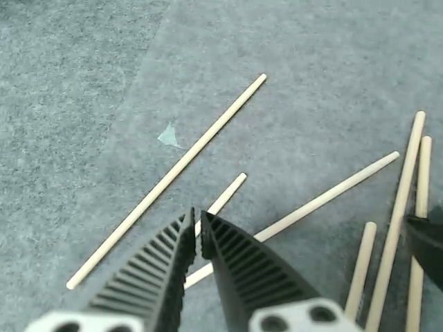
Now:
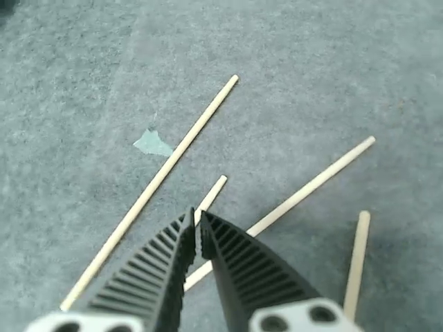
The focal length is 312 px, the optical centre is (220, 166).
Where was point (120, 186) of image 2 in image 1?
[137, 172]
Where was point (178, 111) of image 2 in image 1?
[203, 103]
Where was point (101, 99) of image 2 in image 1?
[125, 83]
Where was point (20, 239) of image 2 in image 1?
[31, 213]
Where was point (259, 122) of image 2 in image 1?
[283, 123]
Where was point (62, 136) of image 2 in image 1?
[83, 116]
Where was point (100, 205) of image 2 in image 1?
[116, 188]
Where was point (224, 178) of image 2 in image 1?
[244, 175]
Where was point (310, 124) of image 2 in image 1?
[334, 132]
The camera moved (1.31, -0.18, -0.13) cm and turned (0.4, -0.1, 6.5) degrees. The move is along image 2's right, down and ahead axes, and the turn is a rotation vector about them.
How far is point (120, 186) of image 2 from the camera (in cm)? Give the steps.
Same point in image 1: (137, 172)
Lens distortion: small
Corrected for the turn = (137, 172) rotated by (-0.4, 0.1, -6.5) degrees = (139, 183)
Disparity in x = 139 − 120 = 19 px
Pixels from centre = 139 − 220 = -81 px
Depth = (focal length × move right − pixels from centre × move ahead) / disparity = (312 × 1.31 − (-81) × (-0.13)) / 19 = (408.72 − 10.53) / 19 = 398.19 / 19 = 21.0 cm
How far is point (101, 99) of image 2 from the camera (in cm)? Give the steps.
Same point in image 1: (125, 83)
Lens distortion: small
Corrected for the turn = (125, 83) rotated by (-0.4, 0.1, -6.5) degrees = (117, 97)
Disparity in x = 117 − 101 = 16 px
Pixels from centre = 117 − 220 = -103 px
Depth = (focal length × move right − pixels from centre × move ahead) / disparity = (312 × 1.31 − (-103) × (-0.13)) / 16 = (408.72 − 13.39) / 16 = 395.33 / 16 = 24.7 cm
